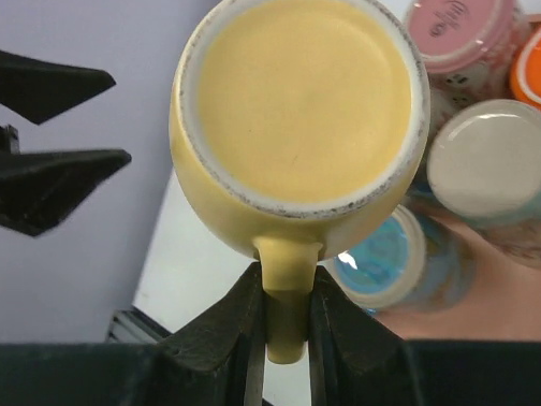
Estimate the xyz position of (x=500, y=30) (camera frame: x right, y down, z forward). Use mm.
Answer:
(159, -119, 286)

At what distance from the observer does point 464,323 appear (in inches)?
14.14

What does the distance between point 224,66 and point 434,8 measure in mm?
285

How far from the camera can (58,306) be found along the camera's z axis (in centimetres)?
73.9

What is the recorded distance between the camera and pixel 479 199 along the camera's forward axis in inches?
9.42

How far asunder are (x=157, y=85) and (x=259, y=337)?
0.78 metres

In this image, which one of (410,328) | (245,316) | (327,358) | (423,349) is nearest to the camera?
(423,349)

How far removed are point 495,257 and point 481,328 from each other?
0.206 feet

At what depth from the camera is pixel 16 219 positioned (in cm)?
28.2

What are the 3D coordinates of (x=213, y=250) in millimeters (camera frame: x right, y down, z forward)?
(-87, 74, 654)

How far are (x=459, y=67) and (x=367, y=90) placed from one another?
0.802ft

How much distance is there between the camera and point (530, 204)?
224 millimetres

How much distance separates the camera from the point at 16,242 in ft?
2.24

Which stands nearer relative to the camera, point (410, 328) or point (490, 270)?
point (490, 270)

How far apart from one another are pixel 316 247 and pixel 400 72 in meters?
0.05

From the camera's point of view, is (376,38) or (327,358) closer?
(327,358)

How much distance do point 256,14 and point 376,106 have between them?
35 mm

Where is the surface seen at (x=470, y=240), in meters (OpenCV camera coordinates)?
(0.183, 0.034, 0.373)

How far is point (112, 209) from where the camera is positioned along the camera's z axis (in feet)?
2.55

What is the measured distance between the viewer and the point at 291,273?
109mm

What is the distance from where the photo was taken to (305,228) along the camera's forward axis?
0.10 m

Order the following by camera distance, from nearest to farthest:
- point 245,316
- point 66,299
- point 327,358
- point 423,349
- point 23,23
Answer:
point 423,349, point 327,358, point 245,316, point 23,23, point 66,299

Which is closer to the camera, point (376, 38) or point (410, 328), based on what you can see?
point (376, 38)
